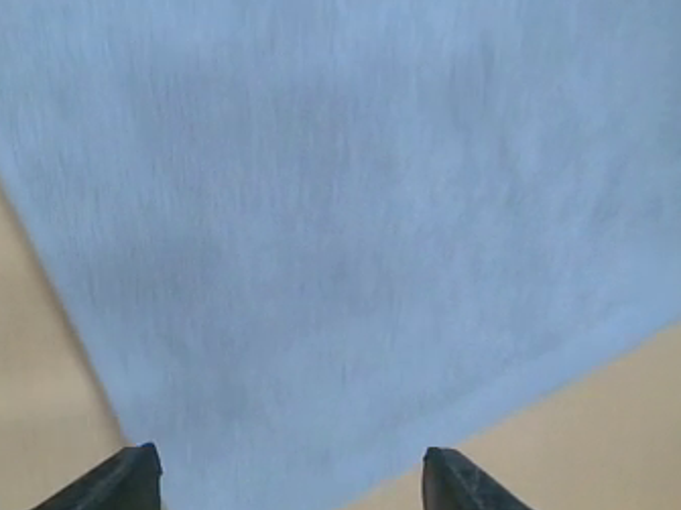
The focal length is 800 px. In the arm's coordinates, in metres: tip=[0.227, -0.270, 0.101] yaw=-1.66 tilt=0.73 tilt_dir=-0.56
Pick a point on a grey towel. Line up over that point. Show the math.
Grey towel: pixel (362, 157)
Where the gripper would land: (182, 361)
Gap right in the image ≈ 0.056 m
Gap up in the image ≈ 0.057 m
Image right, in the arm's axes = (cos(yaw), sin(yaw)) = (cos(-1.66), sin(-1.66)) = (-0.089, -0.996)
Image up, in the arm's axes = (-sin(yaw), cos(yaw)) = (0.996, -0.089)
Move = gap right * image right + gap up * image up = 0.056 * (-0.089, -0.996) + 0.057 * (0.996, -0.089) = (0.052, -0.061) m
Target = tip + move = (0.227, -0.270) + (0.052, -0.061) = (0.279, -0.331) m
Distance to move = sqrt(0.052^2 + (-0.061)^2) = 0.080 m
Lined up already (within 0.02 m)? 0.080 >= 0.02, so no
